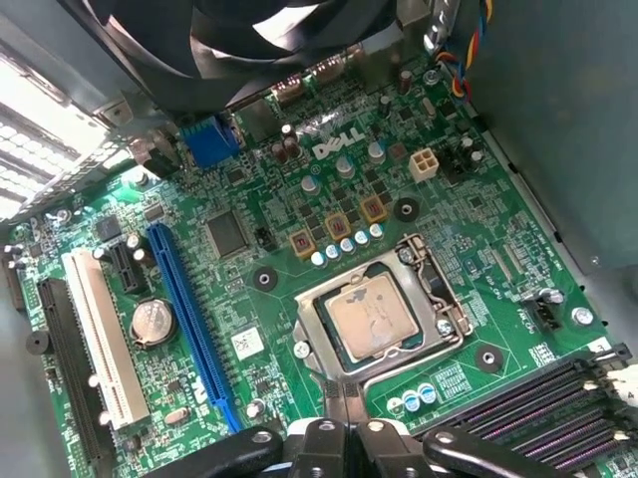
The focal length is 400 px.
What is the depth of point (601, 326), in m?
0.167
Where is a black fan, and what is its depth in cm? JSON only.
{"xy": [200, 55], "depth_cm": 14.5}
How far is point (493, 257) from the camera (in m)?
0.179
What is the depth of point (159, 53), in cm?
12.8
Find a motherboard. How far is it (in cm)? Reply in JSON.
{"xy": [369, 249], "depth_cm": 18.5}
